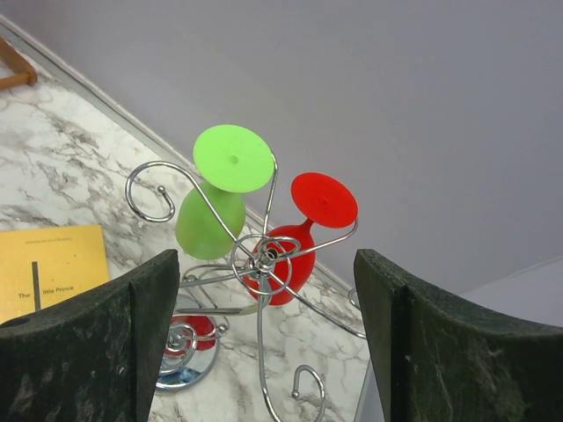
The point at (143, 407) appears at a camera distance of 4.3 inches.
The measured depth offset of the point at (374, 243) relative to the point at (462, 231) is 3.7 inches.
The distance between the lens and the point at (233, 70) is 21.9 inches.
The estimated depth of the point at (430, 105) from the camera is 18.6 inches.
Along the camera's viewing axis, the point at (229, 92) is 23.1 inches out.
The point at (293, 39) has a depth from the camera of 19.3 inches.
